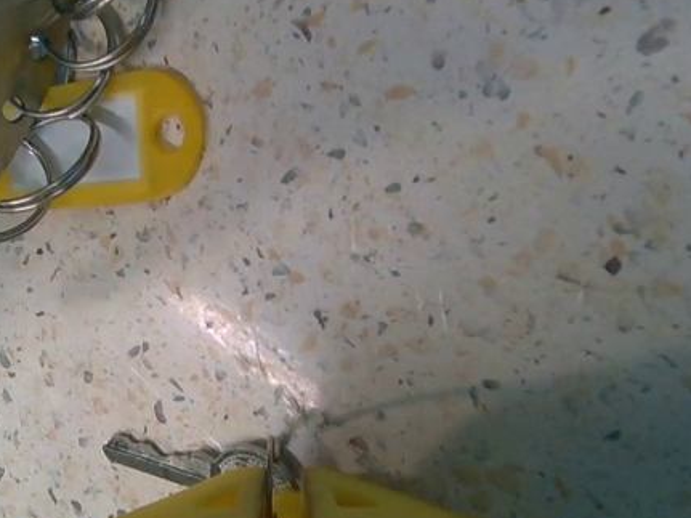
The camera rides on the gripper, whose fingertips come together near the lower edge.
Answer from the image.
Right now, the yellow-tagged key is 6.5 cm from the gripper tips.
